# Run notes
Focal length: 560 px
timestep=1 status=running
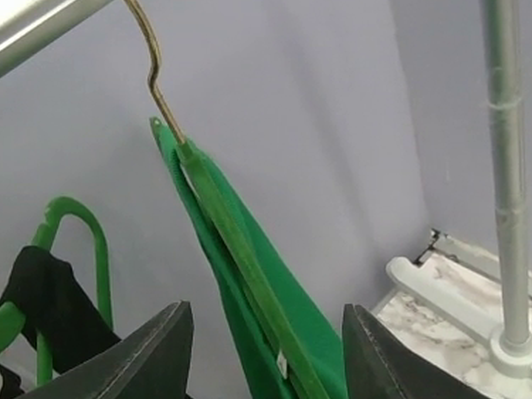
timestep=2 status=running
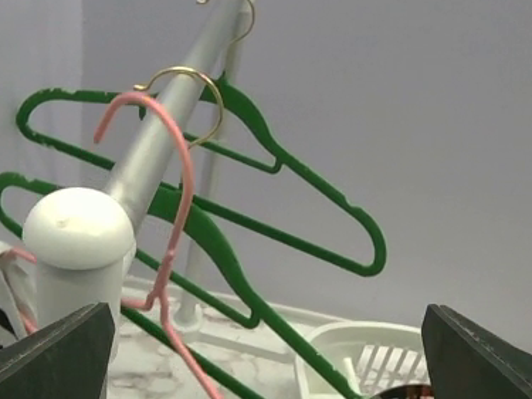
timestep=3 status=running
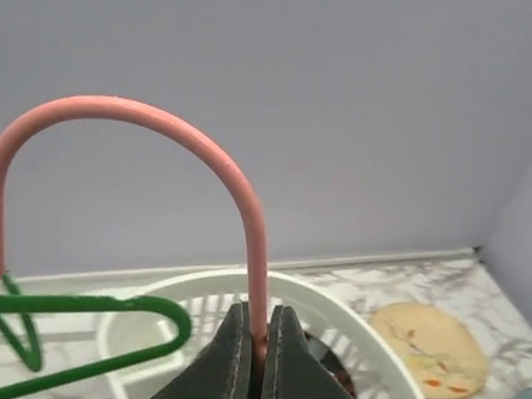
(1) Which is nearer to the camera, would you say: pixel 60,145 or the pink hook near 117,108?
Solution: The pink hook near 117,108
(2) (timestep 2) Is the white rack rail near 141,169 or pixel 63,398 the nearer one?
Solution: Pixel 63,398
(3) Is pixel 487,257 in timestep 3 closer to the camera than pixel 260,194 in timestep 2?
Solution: No
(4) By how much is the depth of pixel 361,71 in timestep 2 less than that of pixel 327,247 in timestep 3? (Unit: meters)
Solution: 0.265m
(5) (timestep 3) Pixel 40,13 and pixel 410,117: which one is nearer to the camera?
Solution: Pixel 40,13
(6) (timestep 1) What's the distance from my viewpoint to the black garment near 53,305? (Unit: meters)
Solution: Around 0.265m
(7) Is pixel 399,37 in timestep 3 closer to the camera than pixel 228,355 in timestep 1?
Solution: No
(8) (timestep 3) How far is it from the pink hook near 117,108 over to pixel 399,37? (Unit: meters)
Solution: Around 0.763m
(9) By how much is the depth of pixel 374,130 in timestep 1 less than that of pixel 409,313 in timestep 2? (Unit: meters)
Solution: 0.362m
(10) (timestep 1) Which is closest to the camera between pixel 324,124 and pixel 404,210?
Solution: Pixel 324,124
